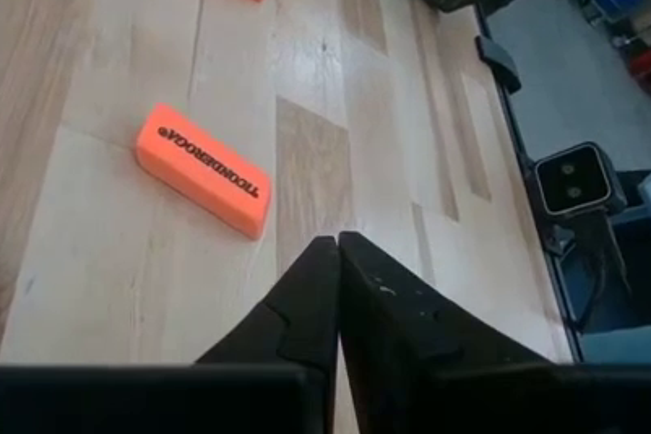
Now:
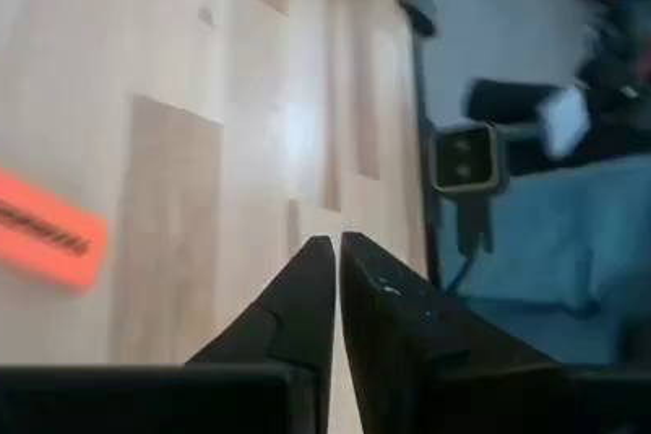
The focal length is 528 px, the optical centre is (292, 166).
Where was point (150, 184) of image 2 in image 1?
[296, 165]
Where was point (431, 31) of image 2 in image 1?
[515, 86]
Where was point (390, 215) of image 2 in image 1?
[506, 234]
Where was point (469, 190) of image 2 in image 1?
[584, 210]
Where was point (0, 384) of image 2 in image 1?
on the gripper
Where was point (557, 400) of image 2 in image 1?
on the gripper
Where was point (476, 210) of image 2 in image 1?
[594, 231]
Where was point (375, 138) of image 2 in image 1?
[480, 164]
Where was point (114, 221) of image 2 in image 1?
[271, 188]
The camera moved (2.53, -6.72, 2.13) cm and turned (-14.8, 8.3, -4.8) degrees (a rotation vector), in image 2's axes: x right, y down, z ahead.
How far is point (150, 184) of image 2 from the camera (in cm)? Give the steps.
Same point in image 1: (296, 165)
Lens distortion: small
With the camera's turn undone = (296, 165) rotated by (14.8, -8.3, 4.8) degrees = (223, 22)
Shift in y = 22 − 184 = -162 px
Pixels from centre = 22 − 166 = -144 px
Depth = (focal length × move down − pixels from centre × move ahead) / shift = (528 × (-6.72) − (-144) × 2.13) / (-162) = (-3548.16 − (-306.72)) / (-162) = -3241.44 / (-162) = 20.0 cm
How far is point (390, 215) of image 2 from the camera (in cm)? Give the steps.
Same point in image 1: (506, 234)
Lens distortion: small
With the camera's turn undone = (506, 234) rotated by (14.8, -8.3, 4.8) degrees = (420, 111)
Shift in y = 111 − 215 = -104 px
Pixels from centre = 111 − 166 = -55 px
Depth = (focal length × move down − pixels from centre × move ahead) / shift = (528 × (-6.72) − (-55) × 2.13) / (-104) = (-3548.16 − (-117.15)) / (-104) = -3431.01 / (-104) = 33.0 cm
